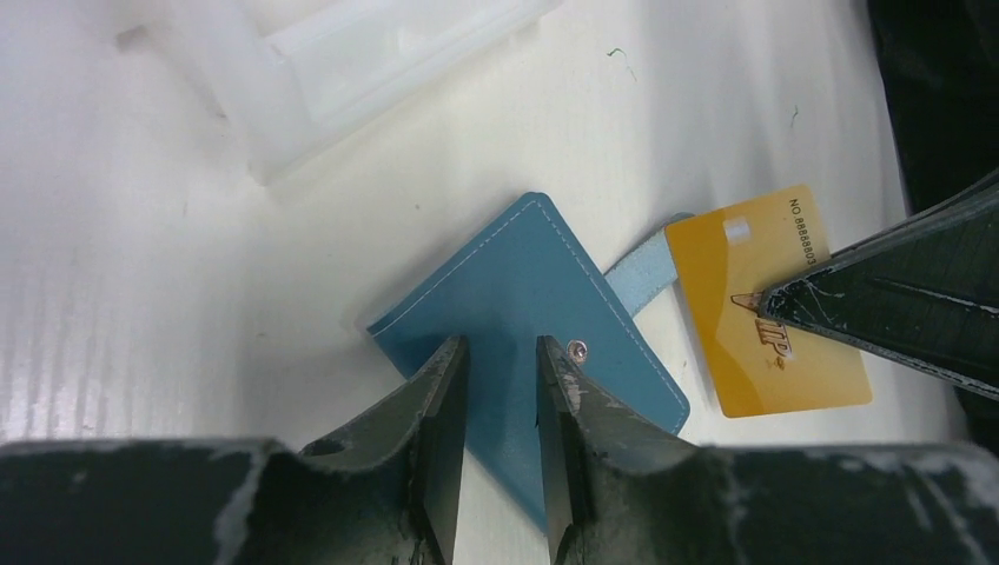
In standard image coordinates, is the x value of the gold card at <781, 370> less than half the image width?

No

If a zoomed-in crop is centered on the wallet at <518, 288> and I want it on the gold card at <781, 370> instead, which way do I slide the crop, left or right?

Right

